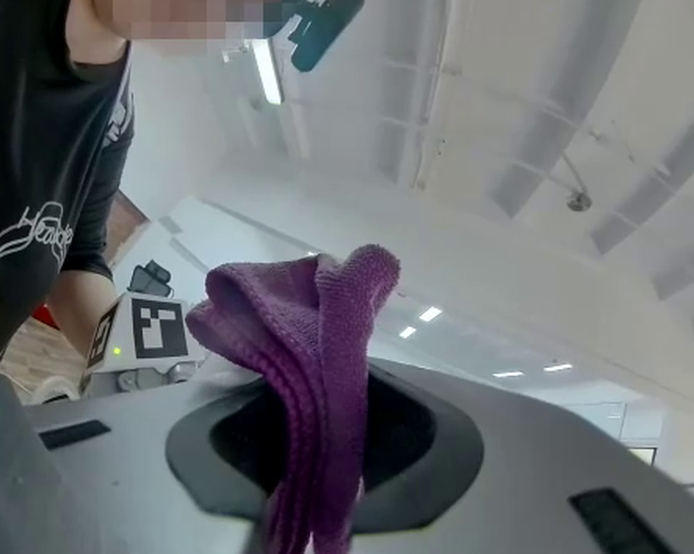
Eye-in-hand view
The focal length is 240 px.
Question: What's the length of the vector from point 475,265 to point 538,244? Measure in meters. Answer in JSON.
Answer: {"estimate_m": 1.01}

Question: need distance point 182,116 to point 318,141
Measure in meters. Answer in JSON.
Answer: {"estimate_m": 1.96}

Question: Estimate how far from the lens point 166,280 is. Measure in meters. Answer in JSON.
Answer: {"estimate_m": 2.46}

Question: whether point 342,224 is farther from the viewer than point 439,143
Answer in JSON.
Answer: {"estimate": true}

